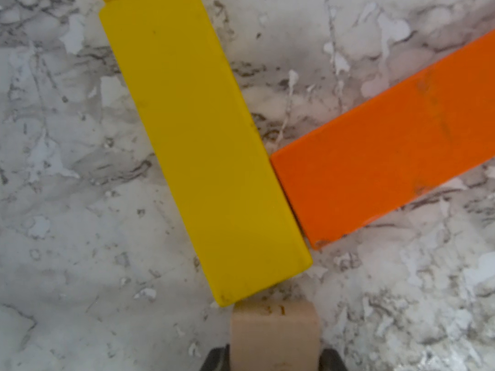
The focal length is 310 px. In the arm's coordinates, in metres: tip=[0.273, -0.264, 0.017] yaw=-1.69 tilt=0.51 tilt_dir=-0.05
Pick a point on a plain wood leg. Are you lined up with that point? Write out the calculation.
Plain wood leg: at (273, 324)
Where the gripper would land: (268, 361)
Error right in the picture: about 0.002 m
Error up in the picture: about 0.013 m
Picture right, in the arm's axes = (cos(yaw), sin(yaw)) = (cos(-1.69), sin(-1.69)) = (-0.119, -0.993)
Picture up, in the arm's axes = (-sin(yaw), cos(yaw)) = (0.993, -0.119)
Move = error right * picture right + error up * picture up = 0.002 * (-0.119, -0.993) + 0.013 * (0.993, -0.119) = (0.013, -0.004) m
Target = tip + move = (0.273, -0.264) + (0.013, -0.004) = (0.286, -0.268) m
Length of the move = sqrt(0.013^2 + (-0.004)^2) = 0.014 m
Lined up (within 0.02 m)? 0.014 < 0.02, so yes
